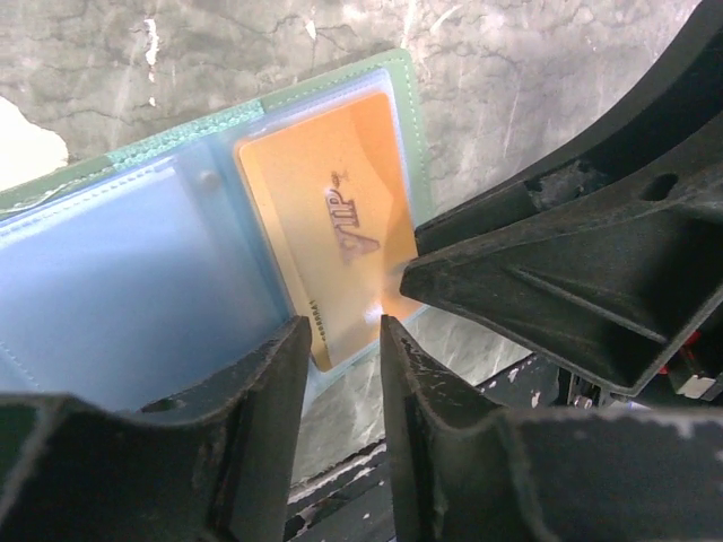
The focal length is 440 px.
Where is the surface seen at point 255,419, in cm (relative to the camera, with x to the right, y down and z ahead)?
(-1.8, 2.4, 7.4)

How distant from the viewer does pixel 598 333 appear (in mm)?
141

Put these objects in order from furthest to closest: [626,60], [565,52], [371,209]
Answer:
[626,60], [565,52], [371,209]

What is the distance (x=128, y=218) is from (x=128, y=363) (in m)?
0.038

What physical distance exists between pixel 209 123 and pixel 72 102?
1.26 inches

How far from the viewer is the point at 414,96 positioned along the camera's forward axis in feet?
0.549

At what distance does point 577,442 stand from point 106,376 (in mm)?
115

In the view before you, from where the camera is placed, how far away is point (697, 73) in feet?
0.405

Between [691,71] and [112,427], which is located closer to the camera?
[112,427]

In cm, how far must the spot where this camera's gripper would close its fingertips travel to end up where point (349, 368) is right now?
3.3

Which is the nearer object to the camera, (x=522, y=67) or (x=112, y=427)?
(x=112, y=427)

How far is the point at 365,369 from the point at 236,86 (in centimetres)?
11.5

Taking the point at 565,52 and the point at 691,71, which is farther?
the point at 565,52

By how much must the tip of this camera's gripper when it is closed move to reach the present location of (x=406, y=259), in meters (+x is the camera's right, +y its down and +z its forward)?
(0.016, -0.024, 0.019)

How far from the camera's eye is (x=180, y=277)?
118mm

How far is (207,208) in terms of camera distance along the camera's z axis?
0.396 ft

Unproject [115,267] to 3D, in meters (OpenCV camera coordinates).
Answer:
(-0.061, -0.002, 0.109)

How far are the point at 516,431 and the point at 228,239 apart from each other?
0.348 feet

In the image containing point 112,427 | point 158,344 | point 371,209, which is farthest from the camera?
point 371,209

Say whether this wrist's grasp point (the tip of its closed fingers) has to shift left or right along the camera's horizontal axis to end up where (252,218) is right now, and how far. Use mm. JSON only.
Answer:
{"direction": "left", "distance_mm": 32}

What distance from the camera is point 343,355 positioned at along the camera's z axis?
6.51 inches

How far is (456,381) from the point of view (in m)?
0.093

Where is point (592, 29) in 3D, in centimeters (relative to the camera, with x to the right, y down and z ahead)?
(12.5, -13.2, 23.6)

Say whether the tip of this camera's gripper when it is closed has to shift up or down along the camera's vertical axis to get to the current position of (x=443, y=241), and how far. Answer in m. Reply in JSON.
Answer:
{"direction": "up", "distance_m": 0.031}

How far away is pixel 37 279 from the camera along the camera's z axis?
0.101m

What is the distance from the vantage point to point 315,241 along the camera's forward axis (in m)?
0.136
